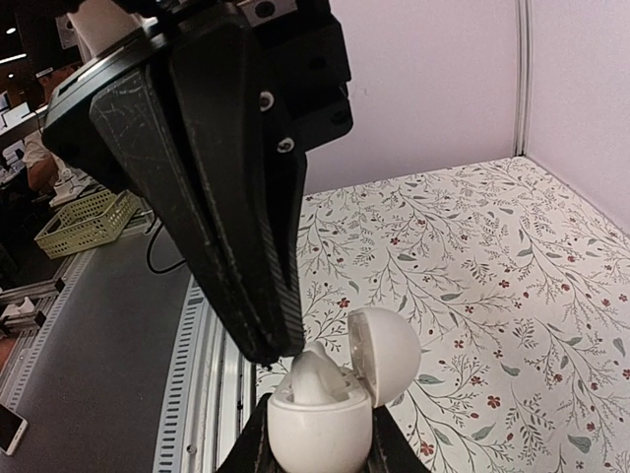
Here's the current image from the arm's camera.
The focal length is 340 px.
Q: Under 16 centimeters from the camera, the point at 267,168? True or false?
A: true
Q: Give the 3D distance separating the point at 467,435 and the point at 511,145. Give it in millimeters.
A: approx. 814 millimeters
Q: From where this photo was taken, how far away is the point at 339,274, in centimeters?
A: approx. 54 centimeters
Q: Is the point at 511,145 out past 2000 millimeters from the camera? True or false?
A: false
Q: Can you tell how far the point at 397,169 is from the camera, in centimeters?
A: approx. 84 centimeters
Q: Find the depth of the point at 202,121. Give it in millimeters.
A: approx. 68 millimeters
